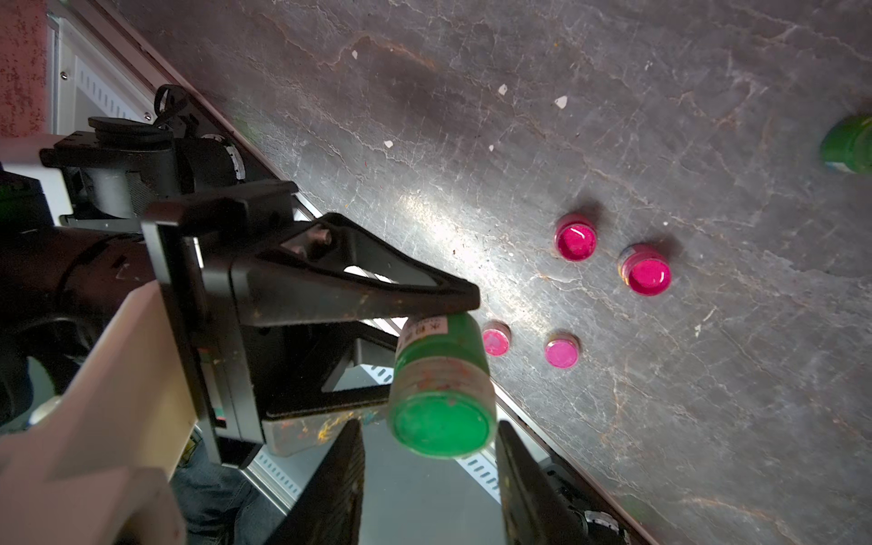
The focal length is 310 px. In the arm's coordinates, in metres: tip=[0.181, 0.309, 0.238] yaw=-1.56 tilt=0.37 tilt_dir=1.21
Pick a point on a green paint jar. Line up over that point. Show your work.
Green paint jar: pixel (443, 400)
Where the gripper would land: (432, 441)
Error right in the image ~ 0.003 m
Error up in the image ~ 0.016 m
Image right, in the arm's axes = (cos(yaw), sin(yaw)) = (cos(-1.56), sin(-1.56)) = (0.011, -1.000)
Image up, in the arm's axes = (-sin(yaw), cos(yaw)) = (1.000, 0.011)
Move = error right * image right + error up * image up = 0.003 * (0.011, -1.000) + 0.016 * (1.000, 0.011) = (0.016, -0.003) m
Target = tip + move = (0.181, 0.309) + (0.016, -0.003) = (0.197, 0.306) m
Distance to move = sqrt(0.016**2 + (-0.003)**2) = 0.016 m
Already lined up (within 0.02 m)? 0.016 < 0.02, so yes
